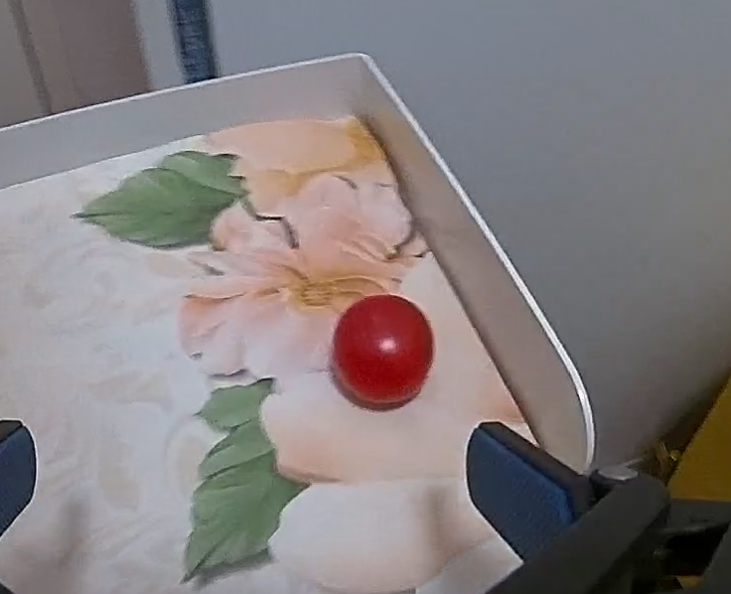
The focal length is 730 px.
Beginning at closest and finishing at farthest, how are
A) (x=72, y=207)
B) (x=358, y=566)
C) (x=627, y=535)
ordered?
(x=627, y=535) → (x=358, y=566) → (x=72, y=207)

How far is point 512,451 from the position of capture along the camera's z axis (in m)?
0.123

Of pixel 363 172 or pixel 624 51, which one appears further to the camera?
pixel 624 51

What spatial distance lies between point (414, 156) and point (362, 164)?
34mm

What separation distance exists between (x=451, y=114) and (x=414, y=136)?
7.70 inches

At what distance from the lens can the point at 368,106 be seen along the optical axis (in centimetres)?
31.6

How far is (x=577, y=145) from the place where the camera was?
512 millimetres

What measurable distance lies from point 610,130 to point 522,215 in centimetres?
9.1

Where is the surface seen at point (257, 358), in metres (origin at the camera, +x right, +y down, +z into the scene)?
(-0.035, 0.020, 0.244)

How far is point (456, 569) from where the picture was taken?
0.191 m

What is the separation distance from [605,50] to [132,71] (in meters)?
0.935

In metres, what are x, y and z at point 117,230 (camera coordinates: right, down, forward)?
(-0.100, -0.027, 0.288)

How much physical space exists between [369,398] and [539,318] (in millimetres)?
57

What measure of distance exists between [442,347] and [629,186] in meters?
0.386

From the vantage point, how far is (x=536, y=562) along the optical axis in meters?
0.074

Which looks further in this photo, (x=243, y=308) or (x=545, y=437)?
(x=243, y=308)

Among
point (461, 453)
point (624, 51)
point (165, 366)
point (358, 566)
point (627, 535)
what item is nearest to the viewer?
point (627, 535)

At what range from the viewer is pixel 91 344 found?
0.815 ft

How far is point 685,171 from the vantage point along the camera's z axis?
578 mm

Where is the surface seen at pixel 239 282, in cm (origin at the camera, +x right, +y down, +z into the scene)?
(-4.6, -0.5, 27.0)

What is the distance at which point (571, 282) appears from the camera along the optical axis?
0.627m

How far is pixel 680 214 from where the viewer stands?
61.8 cm
